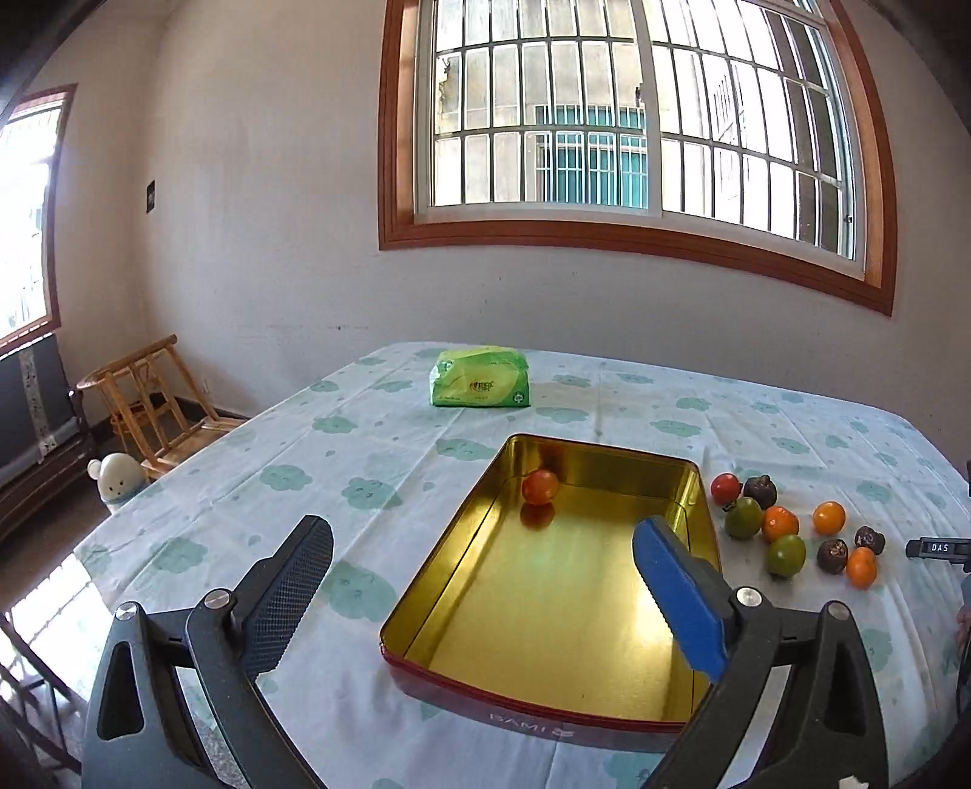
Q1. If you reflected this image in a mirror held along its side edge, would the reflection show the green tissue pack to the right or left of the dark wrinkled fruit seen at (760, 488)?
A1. Right.

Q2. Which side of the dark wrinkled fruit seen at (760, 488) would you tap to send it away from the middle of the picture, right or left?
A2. Left.

